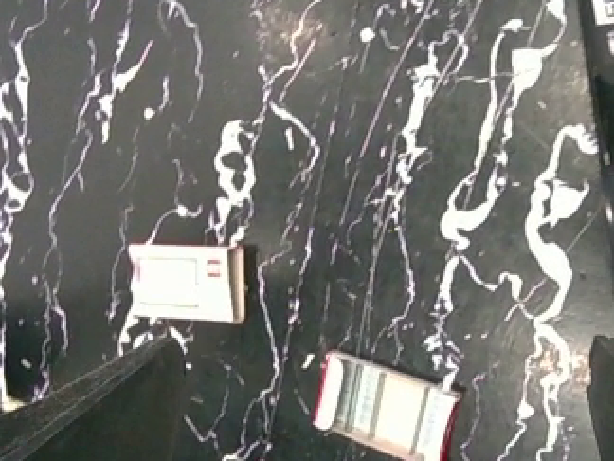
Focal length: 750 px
Length of the straight line joining the point at x=169, y=274 and the point at x=353, y=439 in inches? Answer in a sentence.
Answer: A straight line from the point at x=169, y=274 to the point at x=353, y=439 would be 5.2in long.
Is the point at x=480, y=33 less than 9in away from where the picture was taken?
Answer: no
What's the z-distance of the point at x=143, y=6 from the camera in inches? Tell me briefly.
Answer: From the lens, the point at x=143, y=6 is about 16.8in away.
So how much further back is the point at x=169, y=274 than the point at x=476, y=154, then in inches? Answer in a sentence.
Answer: The distance from the camera to the point at x=169, y=274 exceeds that to the point at x=476, y=154 by 2.9in.
